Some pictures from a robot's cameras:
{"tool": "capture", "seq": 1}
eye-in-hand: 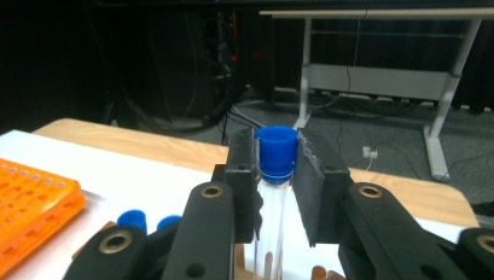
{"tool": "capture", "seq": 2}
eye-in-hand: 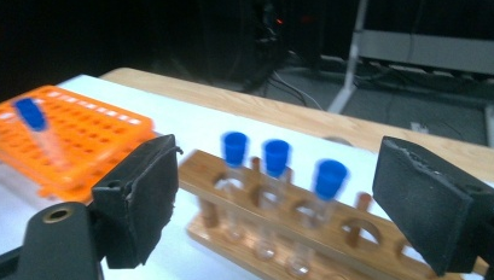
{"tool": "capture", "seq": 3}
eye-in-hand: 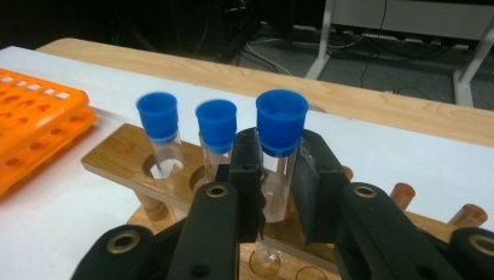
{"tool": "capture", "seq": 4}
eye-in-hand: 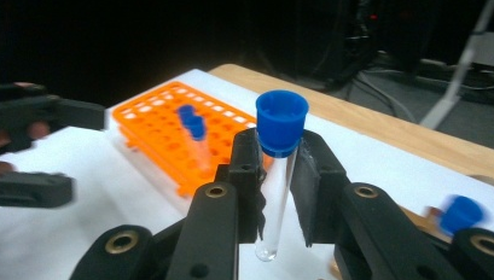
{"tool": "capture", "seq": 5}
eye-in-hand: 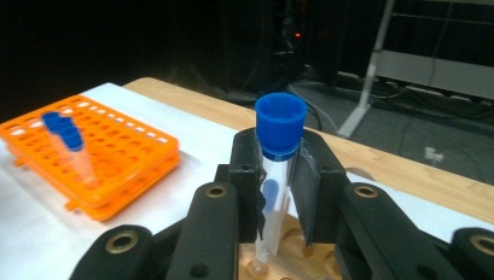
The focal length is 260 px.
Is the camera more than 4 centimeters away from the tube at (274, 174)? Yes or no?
yes
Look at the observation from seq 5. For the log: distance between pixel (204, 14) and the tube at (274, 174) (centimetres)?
152.1 centimeters
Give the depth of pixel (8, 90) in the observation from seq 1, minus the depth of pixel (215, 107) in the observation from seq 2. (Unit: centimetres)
64.0 centimeters
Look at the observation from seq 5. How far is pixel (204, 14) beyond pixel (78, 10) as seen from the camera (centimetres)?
29.8 centimeters
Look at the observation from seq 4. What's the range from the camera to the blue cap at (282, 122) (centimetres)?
6.5 centimeters
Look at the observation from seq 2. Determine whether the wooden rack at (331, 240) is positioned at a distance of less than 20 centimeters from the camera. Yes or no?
yes
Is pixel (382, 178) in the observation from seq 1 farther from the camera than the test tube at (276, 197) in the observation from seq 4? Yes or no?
yes
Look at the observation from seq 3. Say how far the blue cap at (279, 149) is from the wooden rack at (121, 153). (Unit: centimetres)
10.7 centimeters
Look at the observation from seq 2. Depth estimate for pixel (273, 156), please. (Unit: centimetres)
14.9 centimeters
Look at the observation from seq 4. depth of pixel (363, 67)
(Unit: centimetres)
185.5 centimeters
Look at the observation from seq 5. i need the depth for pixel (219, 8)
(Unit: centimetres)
136.4 centimeters
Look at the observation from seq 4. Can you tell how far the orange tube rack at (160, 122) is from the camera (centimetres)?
35.9 centimeters
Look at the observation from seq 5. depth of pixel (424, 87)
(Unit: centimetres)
181.8 centimeters
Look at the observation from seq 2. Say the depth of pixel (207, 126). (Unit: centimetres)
39.3 centimeters
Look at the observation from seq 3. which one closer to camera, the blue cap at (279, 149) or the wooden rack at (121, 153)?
the blue cap
